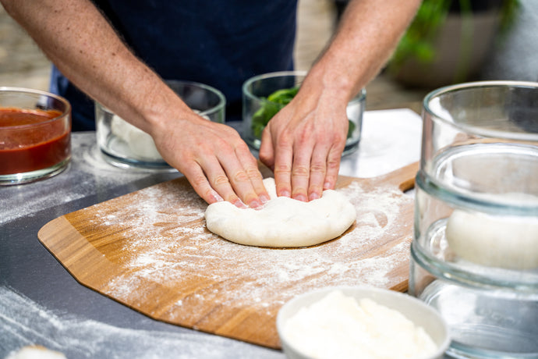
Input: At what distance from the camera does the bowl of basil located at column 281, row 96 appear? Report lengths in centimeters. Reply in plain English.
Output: From the viewpoint of this photo, the bowl of basil located at column 281, row 96 is 150.0 centimeters away.
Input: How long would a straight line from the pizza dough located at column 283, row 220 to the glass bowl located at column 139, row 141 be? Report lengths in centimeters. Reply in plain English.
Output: The pizza dough located at column 283, row 220 and the glass bowl located at column 139, row 141 are 31.2 centimeters apart.
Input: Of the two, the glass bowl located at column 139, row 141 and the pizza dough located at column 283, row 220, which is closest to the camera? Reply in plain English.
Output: Between the glass bowl located at column 139, row 141 and the pizza dough located at column 283, row 220, the one more in the foreground is the pizza dough.
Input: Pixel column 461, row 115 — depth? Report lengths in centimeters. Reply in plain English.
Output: Along the camera's viewing axis, pixel column 461, row 115 is 109.3 centimeters out.
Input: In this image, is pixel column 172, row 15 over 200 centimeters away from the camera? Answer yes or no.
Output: No.
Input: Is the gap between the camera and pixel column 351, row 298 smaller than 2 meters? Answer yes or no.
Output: Yes.
